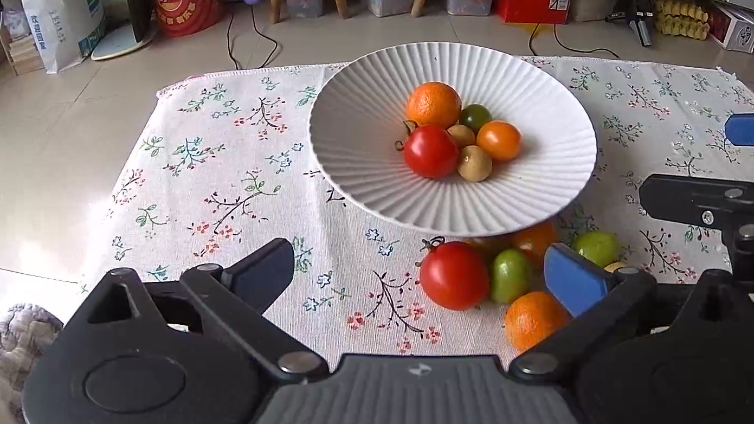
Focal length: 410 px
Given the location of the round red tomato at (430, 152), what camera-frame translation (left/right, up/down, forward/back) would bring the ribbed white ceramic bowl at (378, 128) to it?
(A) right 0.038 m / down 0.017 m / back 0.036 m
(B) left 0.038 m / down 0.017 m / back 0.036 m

A

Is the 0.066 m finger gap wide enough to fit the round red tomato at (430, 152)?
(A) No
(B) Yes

B

